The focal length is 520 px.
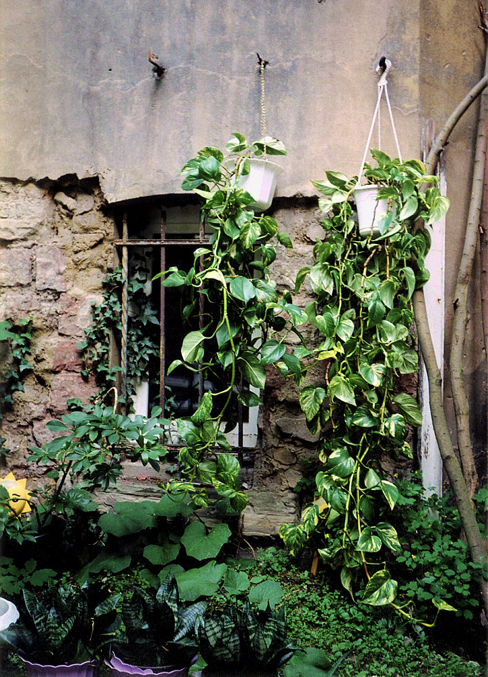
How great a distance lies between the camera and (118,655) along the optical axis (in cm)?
165

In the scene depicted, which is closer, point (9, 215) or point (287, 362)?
point (287, 362)

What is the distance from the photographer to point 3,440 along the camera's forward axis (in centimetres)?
300

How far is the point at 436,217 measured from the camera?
2.31 meters

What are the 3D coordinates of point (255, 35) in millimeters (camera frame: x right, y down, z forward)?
(63, -1622, 2779)

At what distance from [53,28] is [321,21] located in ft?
5.02

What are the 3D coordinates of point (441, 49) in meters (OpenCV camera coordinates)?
(1.05, -1.54, 2.76)

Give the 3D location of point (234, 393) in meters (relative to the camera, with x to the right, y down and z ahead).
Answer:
(-0.05, 0.30, 2.85)

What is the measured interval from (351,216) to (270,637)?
1814mm

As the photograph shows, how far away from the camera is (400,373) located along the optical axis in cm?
251

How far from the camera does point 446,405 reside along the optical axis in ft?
8.98

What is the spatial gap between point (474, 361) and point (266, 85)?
1.88 meters

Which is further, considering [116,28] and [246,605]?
[116,28]

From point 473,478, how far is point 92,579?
189 cm

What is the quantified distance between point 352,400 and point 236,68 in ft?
6.17

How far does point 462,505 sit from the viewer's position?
2.27m

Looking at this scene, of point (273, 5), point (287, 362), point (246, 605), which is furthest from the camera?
point (273, 5)

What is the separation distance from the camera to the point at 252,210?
2.52 meters

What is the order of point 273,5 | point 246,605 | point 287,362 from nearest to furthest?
1. point 246,605
2. point 287,362
3. point 273,5

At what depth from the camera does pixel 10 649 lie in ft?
5.99

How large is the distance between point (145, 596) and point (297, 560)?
37.4 inches

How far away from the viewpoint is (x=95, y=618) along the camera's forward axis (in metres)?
1.79
